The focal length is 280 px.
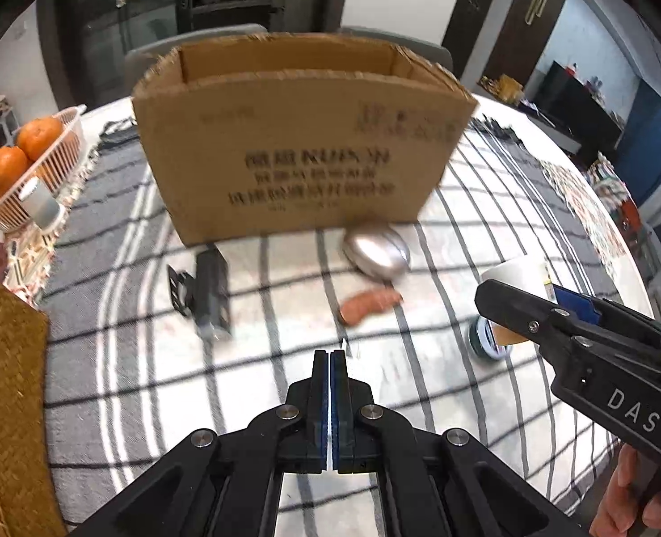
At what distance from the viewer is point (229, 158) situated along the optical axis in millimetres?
157

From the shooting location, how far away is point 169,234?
0.762 feet

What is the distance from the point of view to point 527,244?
0.986ft

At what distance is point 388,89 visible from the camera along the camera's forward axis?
136 millimetres

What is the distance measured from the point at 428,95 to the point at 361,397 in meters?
0.172

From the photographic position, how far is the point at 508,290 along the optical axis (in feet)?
0.336

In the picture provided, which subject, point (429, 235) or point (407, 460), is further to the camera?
point (429, 235)

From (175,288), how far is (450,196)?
0.320 meters

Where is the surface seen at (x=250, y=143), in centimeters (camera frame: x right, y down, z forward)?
(-4.9, -7.7, 15.2)

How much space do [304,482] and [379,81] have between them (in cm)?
25.9

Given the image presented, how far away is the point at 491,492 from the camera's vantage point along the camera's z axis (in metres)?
0.039

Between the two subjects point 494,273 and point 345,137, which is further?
point 345,137

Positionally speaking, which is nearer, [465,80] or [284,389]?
[284,389]

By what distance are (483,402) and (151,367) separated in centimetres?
27.5

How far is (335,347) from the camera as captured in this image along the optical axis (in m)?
0.202

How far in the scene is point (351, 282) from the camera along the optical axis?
23.2cm

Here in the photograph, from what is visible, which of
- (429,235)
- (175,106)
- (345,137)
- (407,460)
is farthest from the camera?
(429,235)

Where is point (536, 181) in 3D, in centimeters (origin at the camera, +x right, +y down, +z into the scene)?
(39.8, -17.8, 40.4)

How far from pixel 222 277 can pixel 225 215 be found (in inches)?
1.94

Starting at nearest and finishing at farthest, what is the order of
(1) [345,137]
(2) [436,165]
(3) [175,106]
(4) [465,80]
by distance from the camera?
(3) [175,106] → (1) [345,137] → (2) [436,165] → (4) [465,80]

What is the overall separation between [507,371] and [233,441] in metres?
0.249

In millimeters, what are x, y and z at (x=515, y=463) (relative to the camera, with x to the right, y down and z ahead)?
(172, 173, 160)

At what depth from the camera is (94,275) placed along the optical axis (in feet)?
0.649
